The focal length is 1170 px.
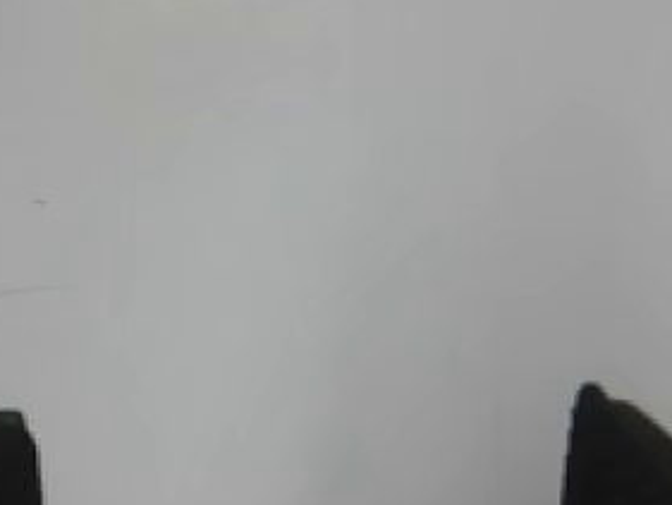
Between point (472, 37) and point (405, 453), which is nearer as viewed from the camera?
point (405, 453)

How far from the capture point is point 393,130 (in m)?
0.425

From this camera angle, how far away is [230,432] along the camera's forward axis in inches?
14.10

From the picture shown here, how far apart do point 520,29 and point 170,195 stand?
0.152m

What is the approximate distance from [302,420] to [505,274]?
0.086 meters

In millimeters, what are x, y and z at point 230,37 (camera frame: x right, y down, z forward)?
(-41, -83, 450)

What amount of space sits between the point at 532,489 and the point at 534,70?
0.167m

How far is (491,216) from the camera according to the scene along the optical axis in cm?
40.5

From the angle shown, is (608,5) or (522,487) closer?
(522,487)

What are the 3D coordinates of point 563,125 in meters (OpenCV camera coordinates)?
(0.083, -0.046, 0.428)

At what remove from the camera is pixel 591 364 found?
1.227 ft

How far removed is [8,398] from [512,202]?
18.0cm

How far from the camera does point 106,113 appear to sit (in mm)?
427

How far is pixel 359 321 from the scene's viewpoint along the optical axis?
38.0 centimetres

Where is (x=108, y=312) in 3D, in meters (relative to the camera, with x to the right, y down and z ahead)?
(-0.074, 0.019, 0.380)

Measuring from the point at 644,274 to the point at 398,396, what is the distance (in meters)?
0.095

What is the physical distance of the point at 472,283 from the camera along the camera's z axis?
1.278 ft

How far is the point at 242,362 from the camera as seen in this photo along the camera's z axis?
14.61 inches

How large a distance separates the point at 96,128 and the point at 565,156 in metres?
0.169

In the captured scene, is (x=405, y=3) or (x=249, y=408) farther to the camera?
(x=405, y=3)

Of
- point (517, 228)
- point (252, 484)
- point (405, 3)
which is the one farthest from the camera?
point (405, 3)

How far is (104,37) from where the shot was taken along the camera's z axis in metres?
0.448

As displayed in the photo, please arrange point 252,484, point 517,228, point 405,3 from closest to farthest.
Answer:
point 252,484 < point 517,228 < point 405,3
